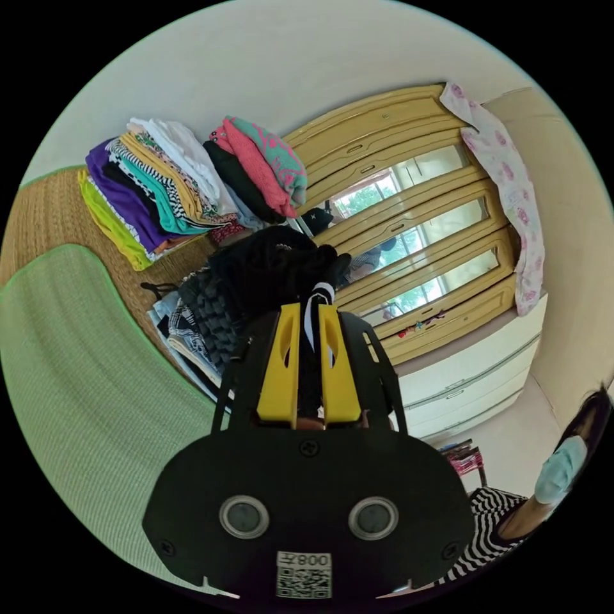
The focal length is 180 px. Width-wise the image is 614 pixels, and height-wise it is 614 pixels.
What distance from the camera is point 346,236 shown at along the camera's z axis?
866mm

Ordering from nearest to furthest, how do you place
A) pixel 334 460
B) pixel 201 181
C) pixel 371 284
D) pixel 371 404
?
pixel 334 460 < pixel 371 404 < pixel 201 181 < pixel 371 284

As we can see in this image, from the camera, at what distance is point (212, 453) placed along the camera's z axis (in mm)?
43

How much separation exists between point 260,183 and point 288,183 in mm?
94

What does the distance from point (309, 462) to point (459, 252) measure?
3.563 ft

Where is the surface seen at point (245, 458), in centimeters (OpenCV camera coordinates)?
(-2.0, 4.5, 4.3)

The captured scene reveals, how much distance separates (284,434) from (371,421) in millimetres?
32

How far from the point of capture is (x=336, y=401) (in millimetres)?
66

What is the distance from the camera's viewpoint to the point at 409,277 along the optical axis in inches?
31.87

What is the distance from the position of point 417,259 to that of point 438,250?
0.134 meters

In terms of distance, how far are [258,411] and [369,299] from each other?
90.8 centimetres

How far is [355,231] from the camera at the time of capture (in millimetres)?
852

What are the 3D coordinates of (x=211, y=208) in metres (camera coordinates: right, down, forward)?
(-0.200, -0.212, 0.298)

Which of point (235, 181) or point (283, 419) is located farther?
point (235, 181)

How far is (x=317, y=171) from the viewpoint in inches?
28.77

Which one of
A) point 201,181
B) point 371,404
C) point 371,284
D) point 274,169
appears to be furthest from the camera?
point 371,284

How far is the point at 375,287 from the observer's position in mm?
863

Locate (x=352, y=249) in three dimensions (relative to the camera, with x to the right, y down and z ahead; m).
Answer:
(0.223, -0.333, 0.896)

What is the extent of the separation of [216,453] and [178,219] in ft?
1.265

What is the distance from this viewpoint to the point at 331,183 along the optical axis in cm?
75.4

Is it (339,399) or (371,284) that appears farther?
(371,284)

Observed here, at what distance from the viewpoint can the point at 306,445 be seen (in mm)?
49

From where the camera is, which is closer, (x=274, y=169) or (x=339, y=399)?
(x=339, y=399)
